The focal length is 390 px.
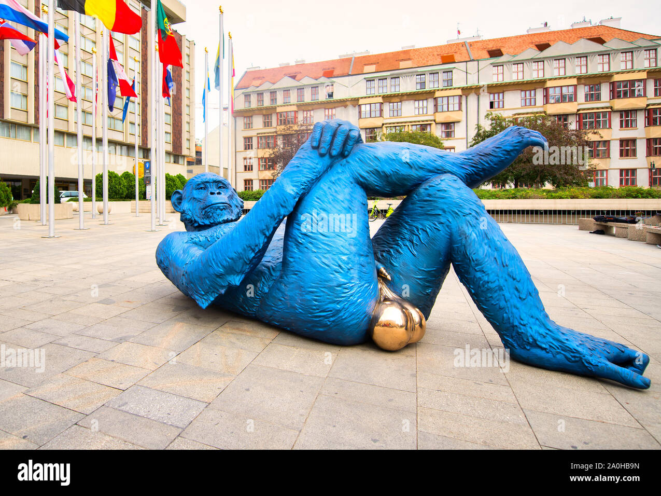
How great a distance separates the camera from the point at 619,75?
30.9 metres

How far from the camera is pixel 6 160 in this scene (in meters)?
26.1

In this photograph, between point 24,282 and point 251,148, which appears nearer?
point 24,282

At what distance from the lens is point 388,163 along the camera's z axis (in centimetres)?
233

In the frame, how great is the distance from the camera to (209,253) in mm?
2426

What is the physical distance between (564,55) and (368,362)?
38904mm

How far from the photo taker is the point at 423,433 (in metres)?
1.59

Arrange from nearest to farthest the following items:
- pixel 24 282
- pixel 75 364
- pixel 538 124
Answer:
1. pixel 75 364
2. pixel 24 282
3. pixel 538 124

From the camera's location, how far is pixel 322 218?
2297mm

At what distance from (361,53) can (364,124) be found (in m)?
10.0

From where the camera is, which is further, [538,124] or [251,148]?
[251,148]

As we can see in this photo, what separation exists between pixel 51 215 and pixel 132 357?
9987mm

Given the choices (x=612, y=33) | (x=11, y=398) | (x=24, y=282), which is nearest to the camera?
(x=11, y=398)

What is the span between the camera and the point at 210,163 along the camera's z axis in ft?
172

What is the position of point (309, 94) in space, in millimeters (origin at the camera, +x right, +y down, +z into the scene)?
(-2044, -14726, 37083)

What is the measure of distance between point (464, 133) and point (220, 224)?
3475cm

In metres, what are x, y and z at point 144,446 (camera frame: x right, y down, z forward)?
(-0.72, 0.77, 1.49)

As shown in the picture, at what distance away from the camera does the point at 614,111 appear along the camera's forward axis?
1229 inches

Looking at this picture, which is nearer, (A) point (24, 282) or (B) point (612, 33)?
(A) point (24, 282)

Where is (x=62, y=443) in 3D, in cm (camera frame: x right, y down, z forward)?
(-104, 76, 150)

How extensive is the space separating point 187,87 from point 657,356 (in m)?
43.8

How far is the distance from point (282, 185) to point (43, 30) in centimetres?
1198

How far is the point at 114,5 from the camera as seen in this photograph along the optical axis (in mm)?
8984
